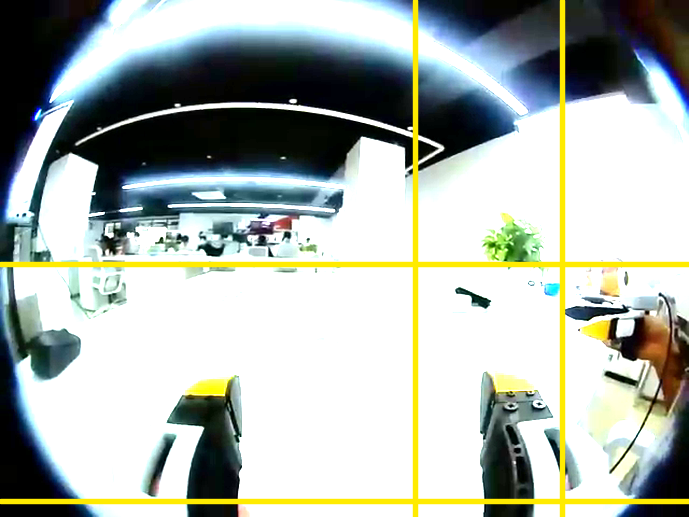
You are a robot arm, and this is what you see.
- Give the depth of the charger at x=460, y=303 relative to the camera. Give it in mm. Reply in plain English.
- 443 mm from the camera.
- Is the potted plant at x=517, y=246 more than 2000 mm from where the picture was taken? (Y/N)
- N
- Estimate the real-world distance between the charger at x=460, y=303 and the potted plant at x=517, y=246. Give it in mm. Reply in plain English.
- Roughly 644 mm in a straight line.
